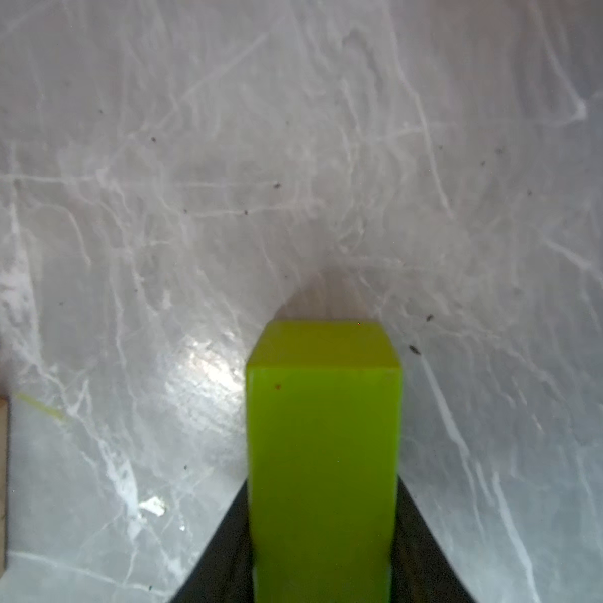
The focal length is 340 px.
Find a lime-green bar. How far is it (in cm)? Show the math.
Location: (321, 369)
Edge pixels: (249, 461), (396, 461)
Size in the image = 396 − 249 = 147 px
Actual size ≈ 2.9 cm
Distance = focal length × actual size ÷ size in the image = 340 × 2.9 ÷ 147 = 6.7 cm
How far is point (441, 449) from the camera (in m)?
0.097
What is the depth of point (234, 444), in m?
0.099
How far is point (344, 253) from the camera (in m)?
0.087
